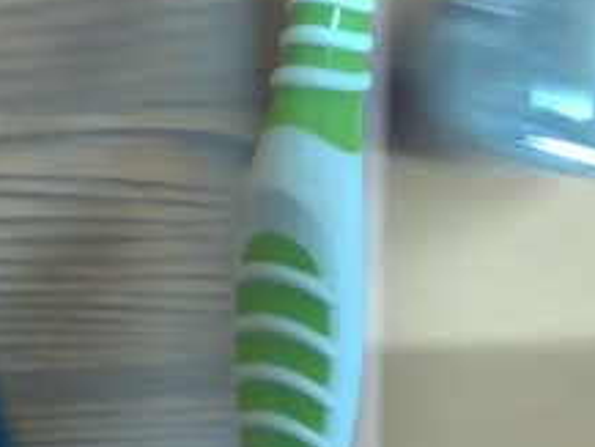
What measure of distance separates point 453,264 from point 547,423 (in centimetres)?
5.8

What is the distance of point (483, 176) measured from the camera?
10.37 inches

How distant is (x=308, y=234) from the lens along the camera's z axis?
0.09 m

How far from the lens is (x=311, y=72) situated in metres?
0.09

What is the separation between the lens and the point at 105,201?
9.92 inches

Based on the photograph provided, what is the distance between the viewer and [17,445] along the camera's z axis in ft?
0.84

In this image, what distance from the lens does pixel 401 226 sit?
0.858 ft

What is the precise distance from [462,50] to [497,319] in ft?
0.41

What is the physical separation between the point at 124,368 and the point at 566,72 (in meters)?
0.16

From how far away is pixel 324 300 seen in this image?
0.09 meters

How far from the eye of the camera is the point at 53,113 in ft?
0.82

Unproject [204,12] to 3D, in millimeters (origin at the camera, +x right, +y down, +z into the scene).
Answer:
(-26, -59, 251)

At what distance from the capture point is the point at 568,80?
0.15 m

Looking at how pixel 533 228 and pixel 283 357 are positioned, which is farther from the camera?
pixel 533 228

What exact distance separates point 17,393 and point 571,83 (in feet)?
0.59

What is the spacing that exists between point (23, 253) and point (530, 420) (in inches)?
6.24

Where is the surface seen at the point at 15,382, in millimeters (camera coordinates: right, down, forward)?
(-80, 45, 253)

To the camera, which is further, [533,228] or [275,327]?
[533,228]

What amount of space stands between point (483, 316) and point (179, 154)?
0.334 ft

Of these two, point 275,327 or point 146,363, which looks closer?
point 275,327

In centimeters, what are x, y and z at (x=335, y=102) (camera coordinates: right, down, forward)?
(0.4, -1.2, 8.7)
